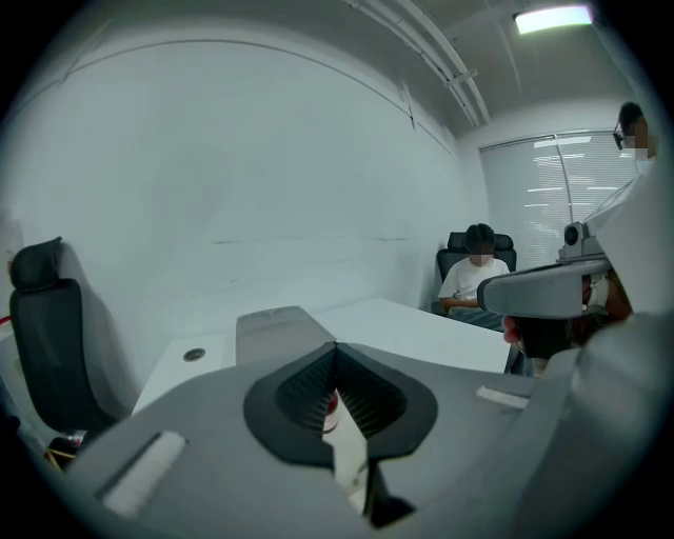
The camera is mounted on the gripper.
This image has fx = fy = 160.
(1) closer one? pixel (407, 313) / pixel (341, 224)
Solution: pixel (407, 313)
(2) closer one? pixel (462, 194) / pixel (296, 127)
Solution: pixel (296, 127)
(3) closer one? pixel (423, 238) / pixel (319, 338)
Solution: pixel (319, 338)
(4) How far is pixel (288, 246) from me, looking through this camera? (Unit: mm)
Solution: 572
